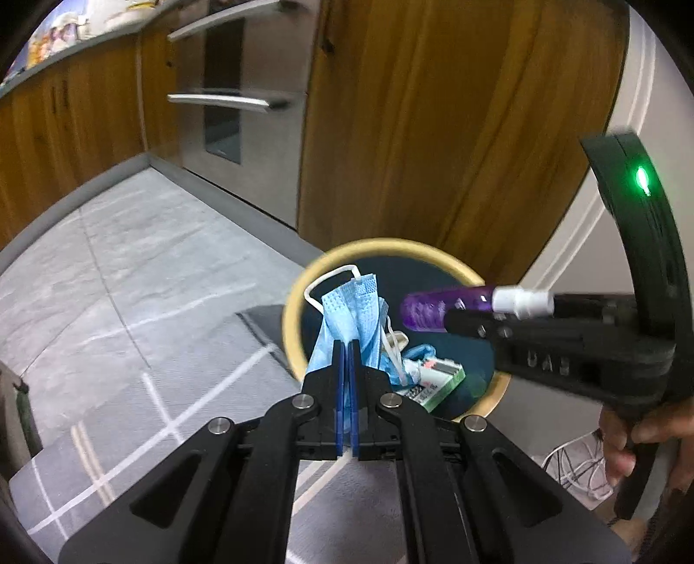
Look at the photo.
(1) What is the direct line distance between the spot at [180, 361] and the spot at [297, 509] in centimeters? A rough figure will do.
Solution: Best guess: 19 centimeters.
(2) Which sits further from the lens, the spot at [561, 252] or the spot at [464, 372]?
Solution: I'd go with the spot at [464, 372].
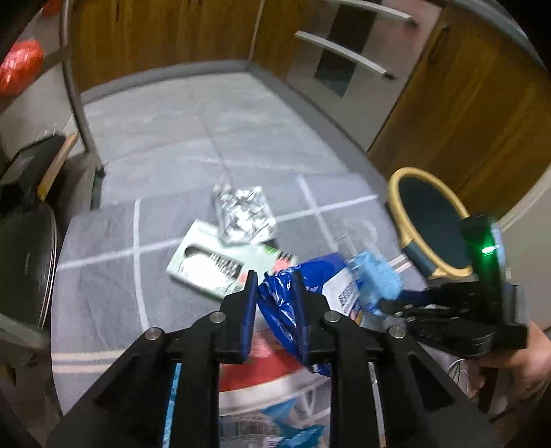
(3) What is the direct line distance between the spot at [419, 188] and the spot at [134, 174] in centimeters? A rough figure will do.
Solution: Best guess: 81 centimeters.
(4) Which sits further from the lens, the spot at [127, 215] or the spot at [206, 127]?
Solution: I'd go with the spot at [206, 127].
